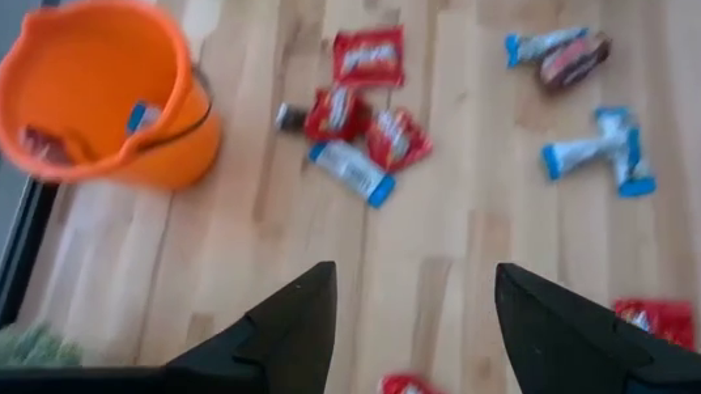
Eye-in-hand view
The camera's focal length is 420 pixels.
Query: So how far away from us is the surface at (495, 157) in this picture? Give it in inches.
Result: 16.7
Query: Of the two, the surface at (485, 289) and the surface at (37, 224), which one is farther back?
Result: surface at (37, 224)
Query: How much distance separates the camera from the surface at (544, 308)? Give it in inches.
Result: 3.0
Query: Need depth of the surface at (191, 318) from the camera. Give it in inches.
Result: 16.7
